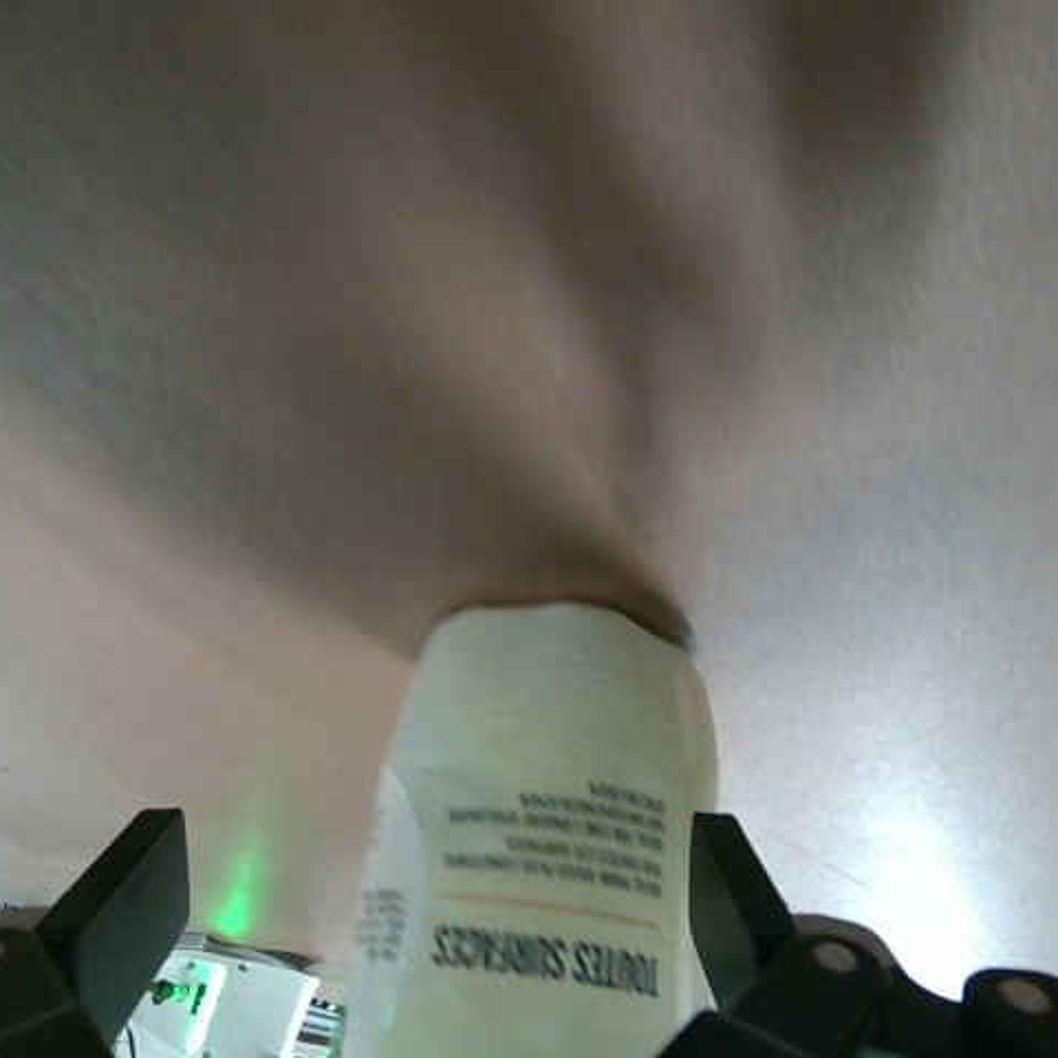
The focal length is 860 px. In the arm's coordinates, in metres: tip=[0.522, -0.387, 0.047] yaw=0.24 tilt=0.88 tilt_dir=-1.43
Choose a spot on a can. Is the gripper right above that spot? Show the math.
Can: at (541, 838)
Where the gripper would land: (470, 632)
Gap right in the image ≈ 0.019 m
Gap up in the image ≈ 0.014 m (measured parallel to the ground, though from here the point appears below the landing spot)
Image right, in the arm's axes = (cos(yaw), sin(yaw)) = (cos(0.24), sin(0.24)) = (0.971, 0.238)
Image up, in the arm's axes = (-sin(yaw), cos(yaw)) = (-0.238, 0.971)
Move = gap right × image right + gap up × image up = 0.019 × (0.971, 0.238) + 0.014 × (-0.238, 0.971) = (0.015, 0.018) m
Goal = tip + move = (0.522, -0.387) + (0.015, 0.018) = (0.537, -0.369) m
Distance to move = √(0.015² + 0.018²) = 0.023 m
Lined up (within 0.02 m)? 0.023 ≥ 0.02, so no
